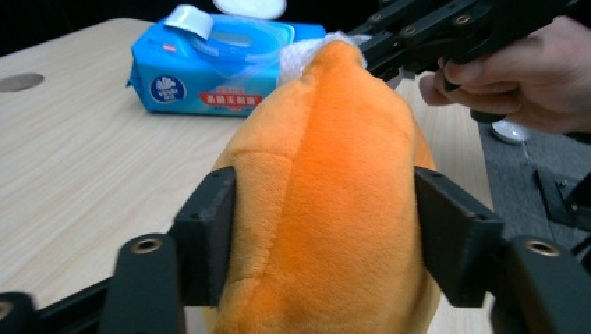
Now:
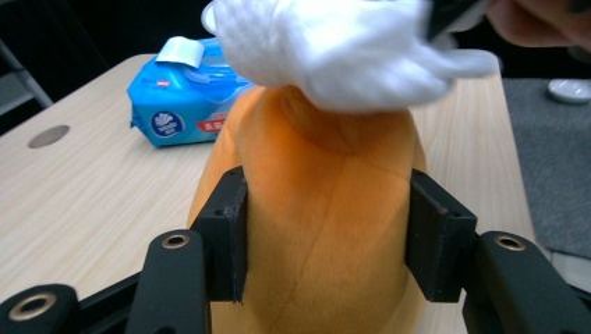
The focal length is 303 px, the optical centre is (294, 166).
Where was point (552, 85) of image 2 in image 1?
[495, 124]
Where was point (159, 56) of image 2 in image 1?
[168, 20]
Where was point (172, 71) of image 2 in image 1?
[179, 38]
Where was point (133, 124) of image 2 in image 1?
[129, 83]
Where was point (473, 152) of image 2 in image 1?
[450, 159]
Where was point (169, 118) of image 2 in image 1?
[171, 84]
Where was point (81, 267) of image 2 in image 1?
[66, 218]
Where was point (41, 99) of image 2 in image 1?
out of view
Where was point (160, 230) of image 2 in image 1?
[156, 191]
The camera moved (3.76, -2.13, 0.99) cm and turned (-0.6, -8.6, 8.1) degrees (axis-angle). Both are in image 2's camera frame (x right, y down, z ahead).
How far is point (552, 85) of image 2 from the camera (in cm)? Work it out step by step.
In image 1: (495, 124)
Lens distortion: small
Without the rotation = (495, 124) rotated by (0.6, 8.6, -8.1) degrees = (559, 81)
Parallax in x = 559 - 552 = 7 px, too small to triangulate
Depth ~ 126.5 cm
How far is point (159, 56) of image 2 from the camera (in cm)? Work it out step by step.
In image 1: (168, 20)
Lens distortion: small
Without the rotation = (168, 20) rotated by (0.6, 8.6, -8.1) degrees = (200, 39)
Parallax in x = 200 - 159 = 41 px
Pixels from centre = 200 - 294 = -94 px
Depth = (focal length * move right - pixels from centre * move ahead) / parallax = (303 * 3.76 - (-94) * 0.99) / 41 = (1139.28 - (-93.06)) / 41 = 1232.34 / 41 = 30.1 cm
